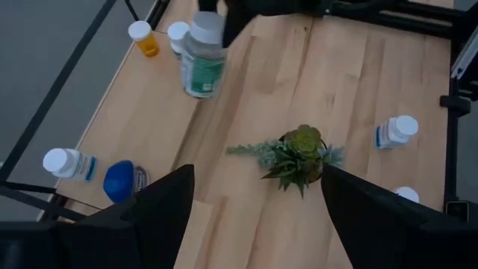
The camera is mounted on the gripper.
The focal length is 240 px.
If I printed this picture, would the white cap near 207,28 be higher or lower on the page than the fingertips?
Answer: Higher.
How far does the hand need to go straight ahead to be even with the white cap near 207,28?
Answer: 23.0cm.
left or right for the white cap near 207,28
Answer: Left.
